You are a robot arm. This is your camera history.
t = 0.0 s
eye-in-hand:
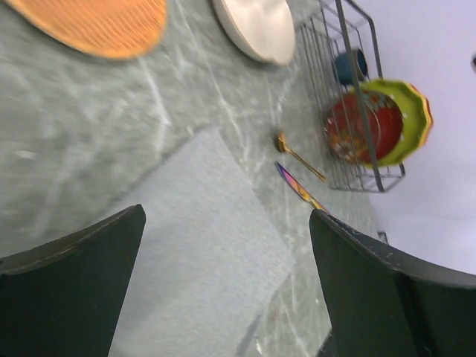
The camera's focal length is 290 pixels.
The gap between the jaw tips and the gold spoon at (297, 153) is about 43.2 centimetres.
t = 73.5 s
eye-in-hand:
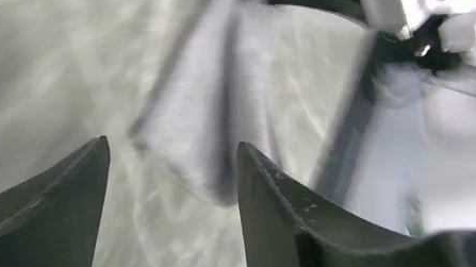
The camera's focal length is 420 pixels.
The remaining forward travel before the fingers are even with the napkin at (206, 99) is 12.5 centimetres.
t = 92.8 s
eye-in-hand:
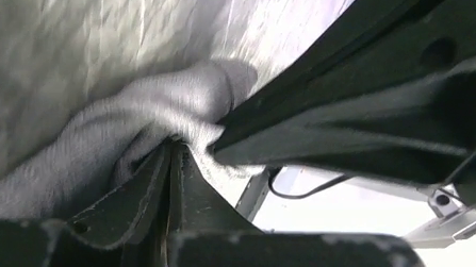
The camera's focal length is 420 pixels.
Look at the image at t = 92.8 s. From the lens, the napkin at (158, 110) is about 12.5 centimetres away.
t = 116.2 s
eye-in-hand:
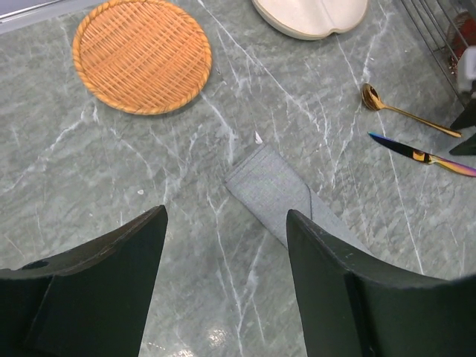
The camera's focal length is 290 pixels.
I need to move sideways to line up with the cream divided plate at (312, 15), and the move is 12.0 centimetres right.
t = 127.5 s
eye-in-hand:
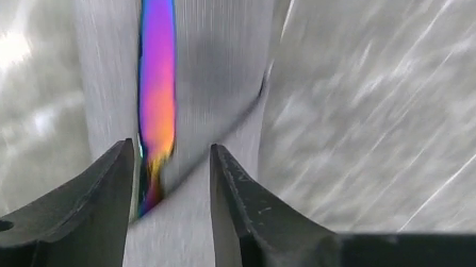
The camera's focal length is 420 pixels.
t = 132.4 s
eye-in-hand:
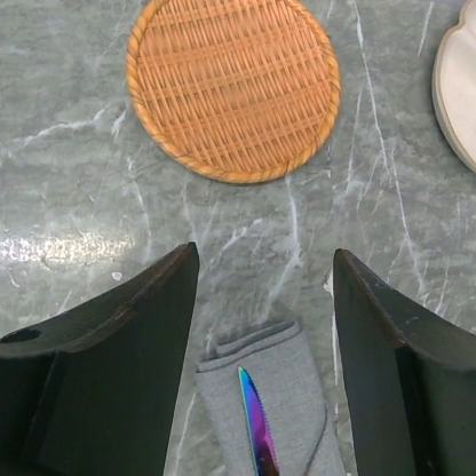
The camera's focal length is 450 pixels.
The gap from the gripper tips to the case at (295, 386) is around 25.6 centimetres.
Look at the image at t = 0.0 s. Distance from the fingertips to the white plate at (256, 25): 42.9 centimetres.
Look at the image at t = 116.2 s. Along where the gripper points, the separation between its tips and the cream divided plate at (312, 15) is 41.1 centimetres.
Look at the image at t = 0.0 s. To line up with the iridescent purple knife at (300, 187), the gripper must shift right.
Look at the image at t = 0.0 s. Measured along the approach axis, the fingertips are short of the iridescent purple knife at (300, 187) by 25.6 centimetres.
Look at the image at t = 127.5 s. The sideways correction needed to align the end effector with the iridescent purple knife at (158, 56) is 1.0 centimetres left.
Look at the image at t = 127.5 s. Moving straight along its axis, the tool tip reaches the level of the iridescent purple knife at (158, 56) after 6.5 centimetres.
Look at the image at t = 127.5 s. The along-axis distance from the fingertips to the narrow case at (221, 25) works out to 7.8 centimetres.
